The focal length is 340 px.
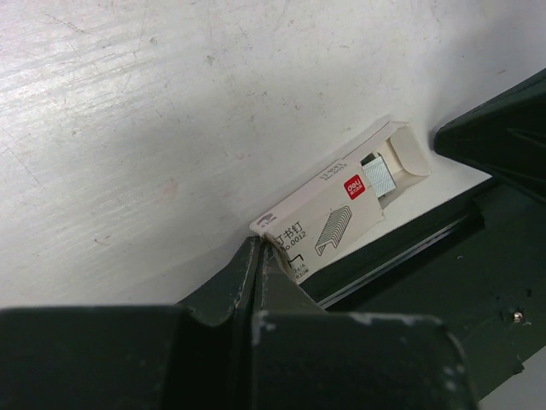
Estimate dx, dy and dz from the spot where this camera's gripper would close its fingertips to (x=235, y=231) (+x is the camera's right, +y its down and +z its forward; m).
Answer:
(-0.011, -0.007, -0.002)

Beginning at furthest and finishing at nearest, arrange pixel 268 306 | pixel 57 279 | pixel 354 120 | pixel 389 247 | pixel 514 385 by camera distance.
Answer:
1. pixel 514 385
2. pixel 389 247
3. pixel 354 120
4. pixel 57 279
5. pixel 268 306

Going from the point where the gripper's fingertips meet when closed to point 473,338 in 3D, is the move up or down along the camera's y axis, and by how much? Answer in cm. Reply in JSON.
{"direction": "down", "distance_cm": 6.9}

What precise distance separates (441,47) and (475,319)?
16.9 cm

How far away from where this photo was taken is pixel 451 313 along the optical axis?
0.686 feet

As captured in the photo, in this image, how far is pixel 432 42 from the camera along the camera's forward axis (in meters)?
0.159

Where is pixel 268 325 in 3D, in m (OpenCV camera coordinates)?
(0.000, 0.011, 0.032)

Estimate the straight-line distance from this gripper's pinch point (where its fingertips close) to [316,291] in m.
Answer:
0.047

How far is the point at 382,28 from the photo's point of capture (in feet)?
0.488

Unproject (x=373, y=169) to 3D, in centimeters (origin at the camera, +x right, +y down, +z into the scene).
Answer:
(4.7, -1.8, 15.4)

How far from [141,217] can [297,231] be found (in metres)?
0.062

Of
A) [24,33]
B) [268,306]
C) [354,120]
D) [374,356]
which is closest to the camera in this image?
[374,356]

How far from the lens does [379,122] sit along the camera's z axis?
160 mm

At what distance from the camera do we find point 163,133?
0.420ft

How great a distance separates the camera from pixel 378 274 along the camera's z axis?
0.626 ft

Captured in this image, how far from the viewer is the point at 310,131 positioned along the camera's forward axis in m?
0.149

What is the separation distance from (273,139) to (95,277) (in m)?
0.091

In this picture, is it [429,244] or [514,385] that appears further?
[514,385]

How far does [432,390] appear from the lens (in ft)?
0.094

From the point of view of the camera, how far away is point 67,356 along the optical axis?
31 millimetres

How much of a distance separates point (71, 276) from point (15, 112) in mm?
61

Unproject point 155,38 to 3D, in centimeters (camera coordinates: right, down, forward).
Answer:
(-4.2, -6.1, 11.9)

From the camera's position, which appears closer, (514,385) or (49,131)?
(49,131)

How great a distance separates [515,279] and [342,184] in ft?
0.552

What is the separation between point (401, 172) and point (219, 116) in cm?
9.2

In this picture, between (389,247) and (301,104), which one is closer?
(301,104)

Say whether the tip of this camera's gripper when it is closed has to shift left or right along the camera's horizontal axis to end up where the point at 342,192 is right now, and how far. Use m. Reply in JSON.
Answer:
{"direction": "right", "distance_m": 0.035}
